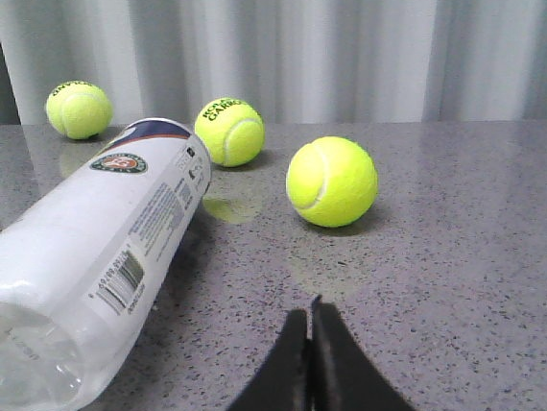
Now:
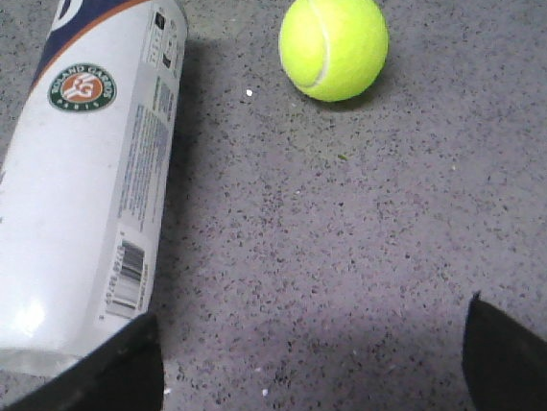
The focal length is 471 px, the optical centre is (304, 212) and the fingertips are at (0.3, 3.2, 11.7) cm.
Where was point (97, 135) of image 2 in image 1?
[124, 185]
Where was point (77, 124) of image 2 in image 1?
[109, 177]
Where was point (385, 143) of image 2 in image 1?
[382, 255]
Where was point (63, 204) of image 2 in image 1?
[83, 211]
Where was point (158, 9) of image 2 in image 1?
[191, 146]
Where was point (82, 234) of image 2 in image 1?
[93, 230]
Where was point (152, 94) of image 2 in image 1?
[175, 183]
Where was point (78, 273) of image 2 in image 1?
[80, 252]
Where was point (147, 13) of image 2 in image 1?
[181, 144]
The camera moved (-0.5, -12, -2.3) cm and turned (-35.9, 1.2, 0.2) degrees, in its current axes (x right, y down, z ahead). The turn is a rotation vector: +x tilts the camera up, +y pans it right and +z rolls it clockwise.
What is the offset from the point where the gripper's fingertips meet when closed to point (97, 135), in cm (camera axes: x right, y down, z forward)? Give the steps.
Same point in image 1: (124, 185)
Lens distortion: small
Without the rotation = (124, 185) rotated by (35.9, -1.2, -0.2) degrees = (57, -173)
Disparity in y = -173 - 135 = -308 px
Pixels from centre = -173 - 212 = -385 px
Depth = (focal length * move down - pixels from centre * move ahead) / disparity = (471 * (-12) - (-385) * (-2.3)) / (-308) = (-5652 - 885.5) / (-308) = -6537.5 / (-308) = 21.2 cm
Right of the camera = (x - centre x) * depth / focal length = (97 - 304) * 21.2 / 471 = -9.3 cm
Down from the camera = (y - centre y) * depth / focal length = (135 - 212) * 21.2 / 471 = -3.5 cm
From the fingertips = (right, down, depth) - fingertips = (-9.3, -3.5, 21.2) - (0.3, 3.2, 11.7) = (-9.6, -6.7, 9.5) cm
Would closing now pinch that exact spot? no
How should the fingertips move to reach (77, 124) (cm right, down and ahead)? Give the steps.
Same point in image 1: (109, 177)
Lens distortion: small
Without the rotation = (109, 177) rotated by (35.9, -1.2, -0.2) degrees = (34, -187)
Disparity in y = -187 - 124 = -311 px
Pixels from centre = -187 - 212 = -399 px
Depth = (focal length * move down - pixels from centre * move ahead) / disparity = (471 * (-12) - (-399) * (-2.3)) / (-311) = (-5652 - 917.7) / (-311) = -6569.7 / (-311) = 21.1 cm
Right of the camera = (x - centre x) * depth / focal length = (77 - 304) * 21.1 / 471 = -10.2 cm
Down from the camera = (y - centre y) * depth / focal length = (124 - 212) * 21.1 / 471 = -3.9 cm
From the fingertips = (right, down, depth) - fingertips = (-10.2, -3.9, 21.1) - (0.3, 3.2, 11.7) = (-10.5, -7.1, 9.4) cm
Would closing now pinch that exact spot? no
